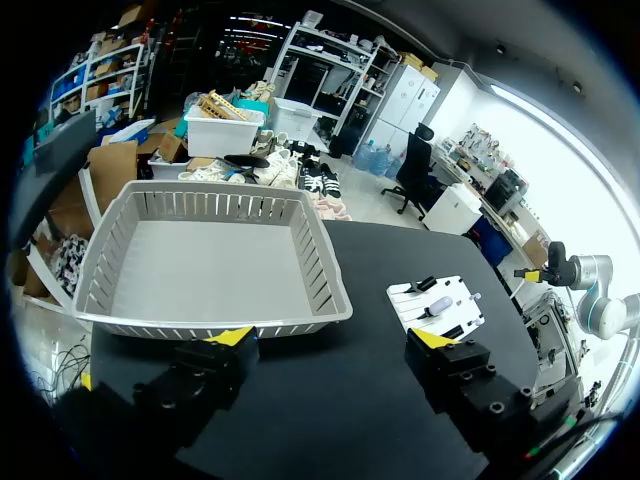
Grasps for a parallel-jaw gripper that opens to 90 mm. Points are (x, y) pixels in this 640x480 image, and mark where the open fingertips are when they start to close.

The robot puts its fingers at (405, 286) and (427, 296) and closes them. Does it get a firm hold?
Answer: No

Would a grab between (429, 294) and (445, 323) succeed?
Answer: Yes

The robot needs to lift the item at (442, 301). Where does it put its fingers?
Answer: [[429, 299], [440, 319]]

